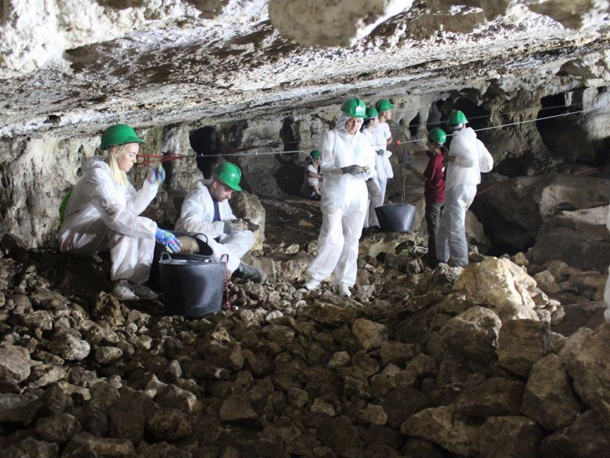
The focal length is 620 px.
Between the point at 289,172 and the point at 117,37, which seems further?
the point at 289,172

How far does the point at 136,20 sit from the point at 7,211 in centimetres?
348

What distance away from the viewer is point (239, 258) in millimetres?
5522

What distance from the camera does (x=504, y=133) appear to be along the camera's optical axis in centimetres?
936

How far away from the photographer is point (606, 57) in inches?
274

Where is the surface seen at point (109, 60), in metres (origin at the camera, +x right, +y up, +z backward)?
(-0.95, 0.82, -2.96)

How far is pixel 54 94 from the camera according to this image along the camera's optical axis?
11.6 feet

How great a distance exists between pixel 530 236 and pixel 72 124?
5.94 meters

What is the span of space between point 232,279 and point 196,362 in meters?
2.09

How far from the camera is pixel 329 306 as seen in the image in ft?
13.1

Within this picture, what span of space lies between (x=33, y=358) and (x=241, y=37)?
2.01 metres

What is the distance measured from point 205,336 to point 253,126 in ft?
20.8

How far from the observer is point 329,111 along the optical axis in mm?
9453

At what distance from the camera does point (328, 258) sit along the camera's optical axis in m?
5.25

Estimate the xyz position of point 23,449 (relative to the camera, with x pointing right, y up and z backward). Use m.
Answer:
(-0.98, -0.77, -2.14)

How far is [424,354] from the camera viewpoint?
3189 mm

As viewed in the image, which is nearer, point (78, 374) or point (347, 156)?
point (78, 374)

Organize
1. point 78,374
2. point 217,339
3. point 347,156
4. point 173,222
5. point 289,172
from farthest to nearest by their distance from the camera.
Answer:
point 289,172
point 173,222
point 347,156
point 217,339
point 78,374

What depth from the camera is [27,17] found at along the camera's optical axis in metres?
2.00

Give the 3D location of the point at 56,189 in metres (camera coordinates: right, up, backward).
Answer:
(-2.25, 0.35, -5.53)

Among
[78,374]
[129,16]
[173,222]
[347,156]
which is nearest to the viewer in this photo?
[129,16]

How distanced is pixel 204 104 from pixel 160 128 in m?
2.71

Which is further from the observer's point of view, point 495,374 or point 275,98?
point 275,98
